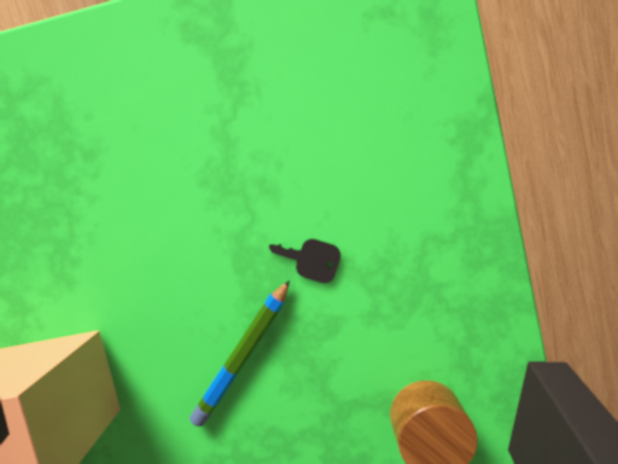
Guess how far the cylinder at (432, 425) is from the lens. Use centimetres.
27cm
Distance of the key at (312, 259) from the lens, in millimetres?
282mm
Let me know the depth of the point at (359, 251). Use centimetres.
28cm
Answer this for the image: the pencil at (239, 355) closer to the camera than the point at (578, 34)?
Yep
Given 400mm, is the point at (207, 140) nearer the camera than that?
Yep
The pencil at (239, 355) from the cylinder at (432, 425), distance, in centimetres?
11cm
